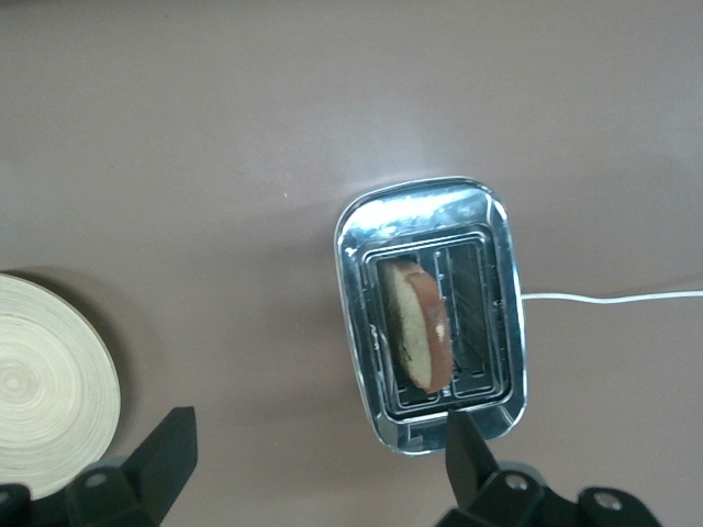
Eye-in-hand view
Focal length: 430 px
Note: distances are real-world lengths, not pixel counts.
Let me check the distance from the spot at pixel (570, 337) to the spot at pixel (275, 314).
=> 399 millimetres
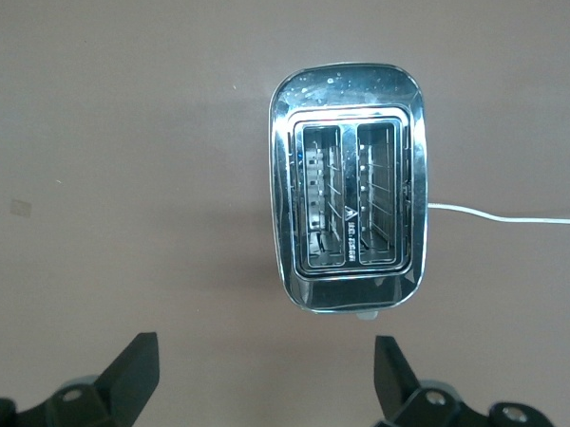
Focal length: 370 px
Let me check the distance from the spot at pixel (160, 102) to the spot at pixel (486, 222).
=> 514 millimetres
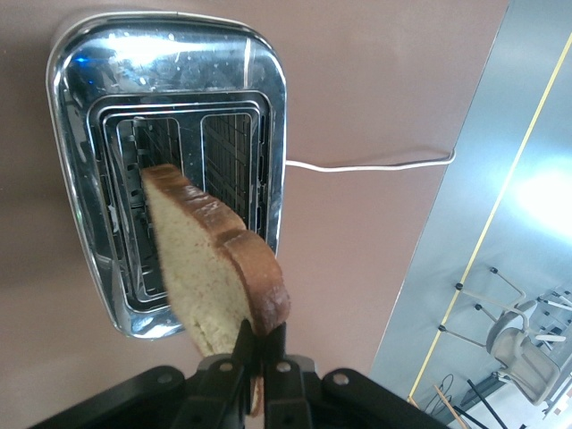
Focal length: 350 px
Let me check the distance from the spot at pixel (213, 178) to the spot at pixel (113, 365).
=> 364 millimetres
